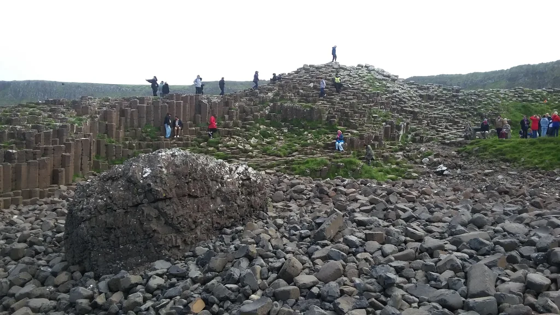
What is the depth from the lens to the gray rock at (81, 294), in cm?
619.1
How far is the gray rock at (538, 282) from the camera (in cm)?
508.6
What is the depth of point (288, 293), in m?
5.477
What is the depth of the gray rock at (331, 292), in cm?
534.0
